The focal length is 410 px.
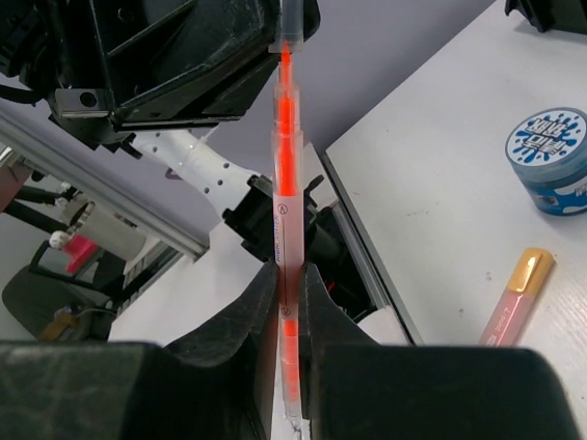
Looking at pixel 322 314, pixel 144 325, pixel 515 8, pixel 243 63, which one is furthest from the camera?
pixel 144 325

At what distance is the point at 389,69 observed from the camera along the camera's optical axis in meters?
0.683

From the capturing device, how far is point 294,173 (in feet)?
0.433

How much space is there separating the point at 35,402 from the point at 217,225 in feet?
2.622

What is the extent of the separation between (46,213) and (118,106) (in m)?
1.411

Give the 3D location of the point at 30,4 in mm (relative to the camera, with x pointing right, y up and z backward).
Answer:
(-133, 109, -208)

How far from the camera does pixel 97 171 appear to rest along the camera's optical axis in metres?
0.707

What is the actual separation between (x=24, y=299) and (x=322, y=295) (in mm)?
2809

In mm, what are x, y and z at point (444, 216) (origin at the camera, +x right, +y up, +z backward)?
(165, 4, -442)

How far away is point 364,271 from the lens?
469mm

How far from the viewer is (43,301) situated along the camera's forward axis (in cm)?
245.0

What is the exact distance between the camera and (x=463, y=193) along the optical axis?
43.9cm

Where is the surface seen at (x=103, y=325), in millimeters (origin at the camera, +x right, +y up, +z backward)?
(-1206, -669, -2607)

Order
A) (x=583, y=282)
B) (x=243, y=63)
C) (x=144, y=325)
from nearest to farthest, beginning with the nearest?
1. (x=243, y=63)
2. (x=583, y=282)
3. (x=144, y=325)

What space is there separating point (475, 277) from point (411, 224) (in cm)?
11.1

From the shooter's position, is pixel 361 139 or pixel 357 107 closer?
pixel 361 139

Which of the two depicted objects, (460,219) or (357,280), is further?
(357,280)

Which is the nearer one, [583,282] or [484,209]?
[583,282]

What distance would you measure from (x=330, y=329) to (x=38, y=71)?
0.243m

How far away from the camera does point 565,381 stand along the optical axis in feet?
0.915

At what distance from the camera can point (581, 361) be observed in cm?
27.9

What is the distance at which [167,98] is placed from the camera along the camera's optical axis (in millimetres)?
145

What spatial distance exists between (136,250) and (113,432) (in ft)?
3.730
